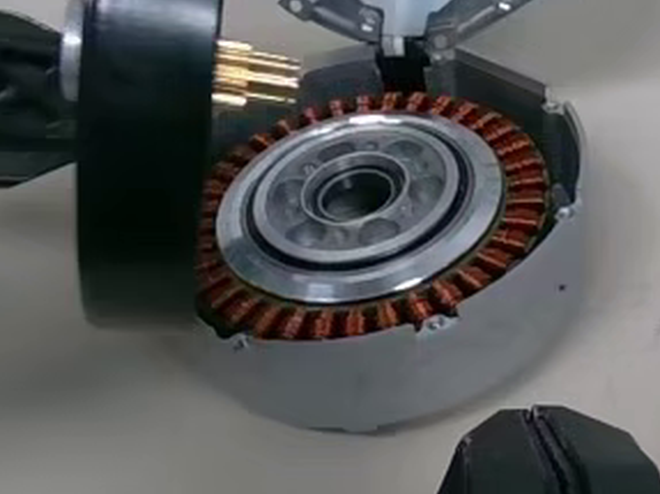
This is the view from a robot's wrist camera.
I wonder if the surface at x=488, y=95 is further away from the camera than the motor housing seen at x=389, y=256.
Yes.

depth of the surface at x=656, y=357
About 17.1 centimetres.

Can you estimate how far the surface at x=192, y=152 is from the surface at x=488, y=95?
About 10.8 centimetres.

